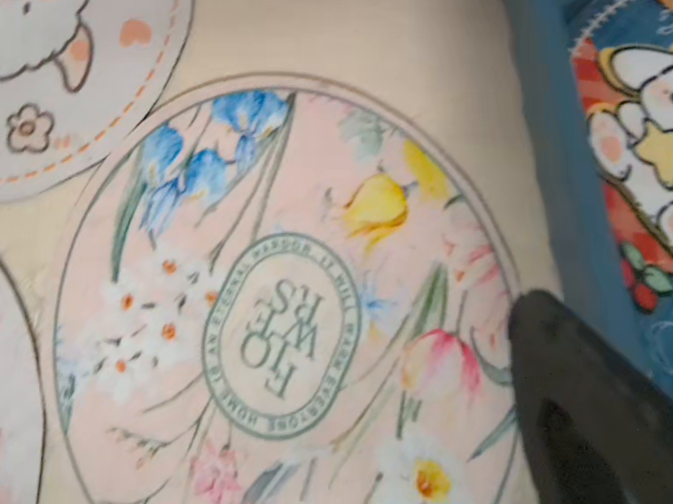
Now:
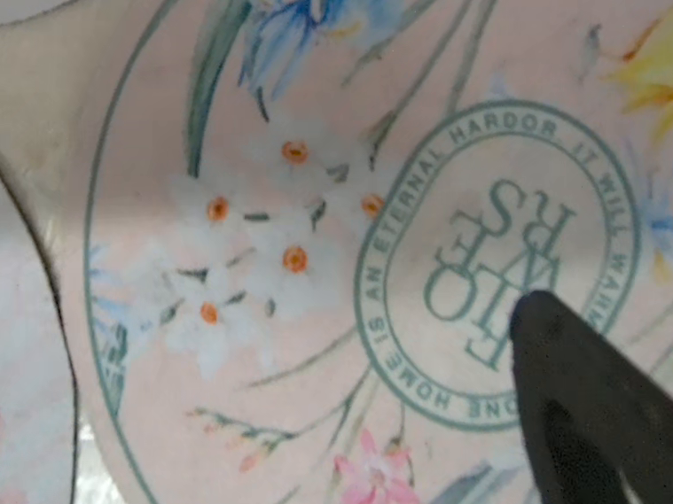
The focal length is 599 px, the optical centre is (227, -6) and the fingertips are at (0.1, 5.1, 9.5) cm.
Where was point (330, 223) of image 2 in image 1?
[188, 308]
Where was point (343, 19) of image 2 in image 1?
[195, 190]
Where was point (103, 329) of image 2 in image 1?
[62, 377]
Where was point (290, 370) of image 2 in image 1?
[165, 401]
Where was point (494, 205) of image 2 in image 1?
[278, 294]
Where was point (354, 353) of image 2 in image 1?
[201, 390]
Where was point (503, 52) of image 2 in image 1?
[280, 205]
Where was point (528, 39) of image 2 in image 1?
[293, 197]
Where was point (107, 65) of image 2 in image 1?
[72, 220]
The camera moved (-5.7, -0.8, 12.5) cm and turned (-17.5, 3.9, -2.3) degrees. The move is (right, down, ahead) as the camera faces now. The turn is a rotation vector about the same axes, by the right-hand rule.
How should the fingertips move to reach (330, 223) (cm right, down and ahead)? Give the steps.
Match in image 1: (188, 308)
Lens distortion: small
With the camera's turn undone = (188, 308) rotated by (17.5, -3.9, 2.3) degrees = (145, 100)
Shift in x = 145 - 330 = -185 px
Pixels from centre = 145 - 227 = -82 px
Depth = (focal length · move right - pixels from centre · move ahead) / shift = (599 · (-5.7) - (-82) · 12.5) / (-185) = (-3414.3 - (-1025)) / (-185) = -2389.3 / (-185) = 12.9 cm
Right of the camera ≈ 2.2 cm
Down from the camera ≈ 4.6 cm
From the fingertips = (right, down, depth) - fingertips = (2.2, 4.6, 12.9) - (0.1, 5.1, 9.5) = (2.1, -0.5, 3.4) cm
Would the fingertips close on that exact spot? no
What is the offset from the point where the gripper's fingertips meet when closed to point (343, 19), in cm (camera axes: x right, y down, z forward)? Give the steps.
Match in image 1: (195, 190)
Lens distortion: small
With the camera's turn undone = (195, 190) rotated by (17.5, -3.9, 2.3) degrees = (152, -1)
Shift in x = 152 - 343 = -191 px
Pixels from centre = 152 - 227 = -75 px
Depth = (focal length · move right - pixels from centre · move ahead) / shift = (599 · (-5.7) - (-75) · 12.5) / (-191) = (-3414.3 - (-937.5)) / (-191) = -2476.8 / (-191) = 13.0 cm
Right of the camera = (x - centre x) · depth / focal length = (343 - 227) · 13.0 / 599 = 2.5 cm
Down from the camera = (y - centre y) · depth / focal length = (19 - (-6)) · 13.0 / 599 = 0.5 cm
From the fingertips = (right, down, depth) - fingertips = (2.5, 0.5, 13.0) - (0.1, 5.1, 9.5) = (2.4, -4.6, 3.5) cm
Would the fingertips close on that exact spot? no
